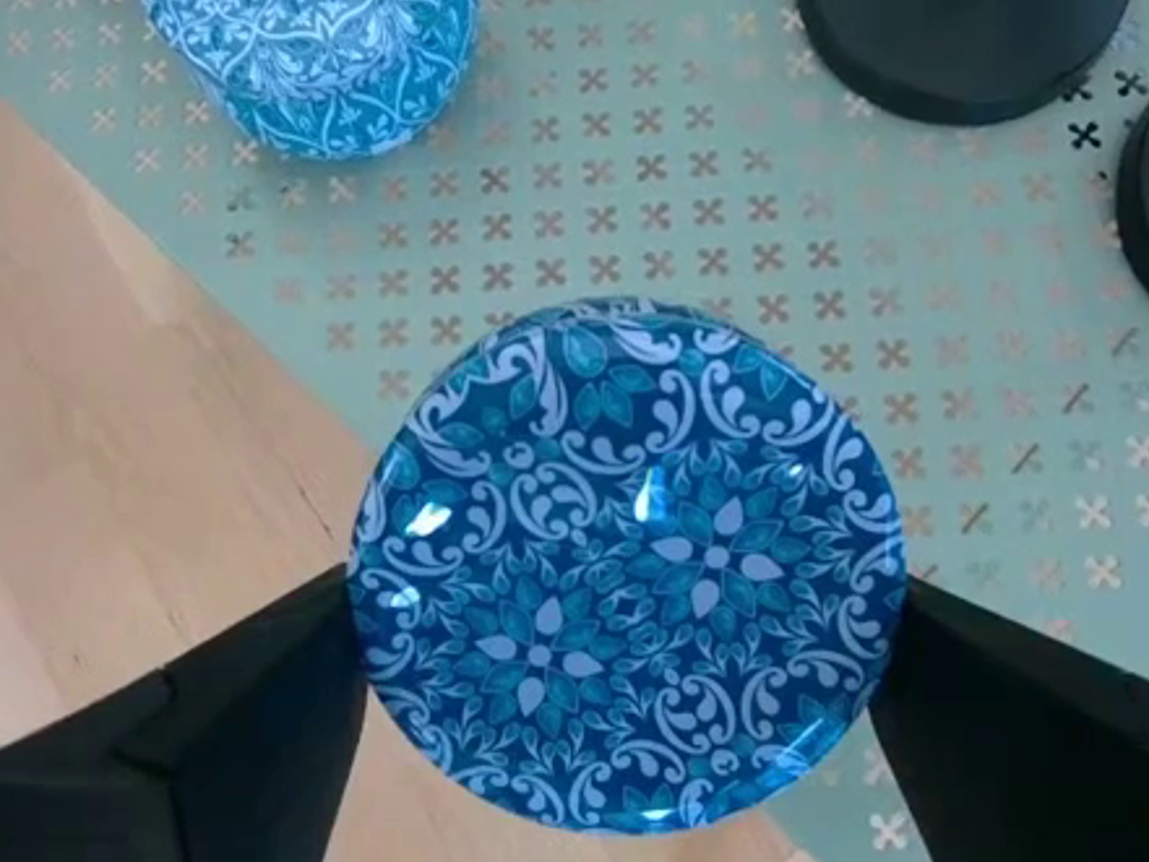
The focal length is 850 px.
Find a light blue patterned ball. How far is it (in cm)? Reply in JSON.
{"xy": [313, 55], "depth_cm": 16.0}
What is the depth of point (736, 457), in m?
0.086
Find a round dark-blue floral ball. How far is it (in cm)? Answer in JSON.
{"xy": [624, 558], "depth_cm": 9.0}
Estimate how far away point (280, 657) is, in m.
0.077
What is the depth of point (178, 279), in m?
0.336
